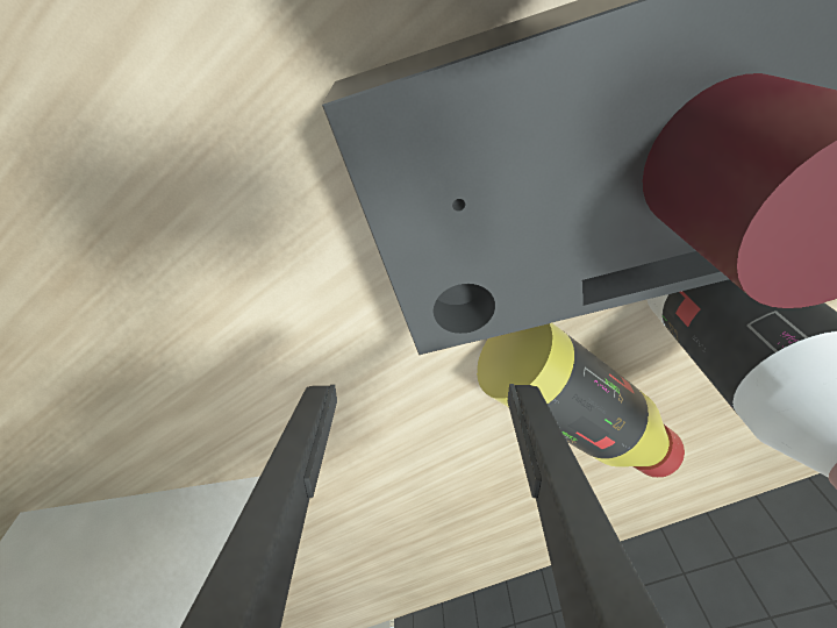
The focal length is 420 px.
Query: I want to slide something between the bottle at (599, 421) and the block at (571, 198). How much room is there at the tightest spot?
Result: 1.2cm
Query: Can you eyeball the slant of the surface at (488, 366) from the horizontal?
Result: 90°
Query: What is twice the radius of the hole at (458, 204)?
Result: 0.4cm
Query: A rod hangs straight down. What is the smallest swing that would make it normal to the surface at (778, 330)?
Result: 90°
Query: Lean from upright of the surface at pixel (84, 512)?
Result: 0°
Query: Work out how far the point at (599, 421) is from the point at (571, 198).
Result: 10.9cm
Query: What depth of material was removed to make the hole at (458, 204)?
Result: 0.5cm
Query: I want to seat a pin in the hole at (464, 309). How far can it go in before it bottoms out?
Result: 1.9cm
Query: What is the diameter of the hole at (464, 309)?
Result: 2.3cm
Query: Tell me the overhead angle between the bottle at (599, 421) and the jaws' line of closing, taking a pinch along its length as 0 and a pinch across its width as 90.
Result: 41°
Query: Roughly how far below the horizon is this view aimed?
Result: 52°
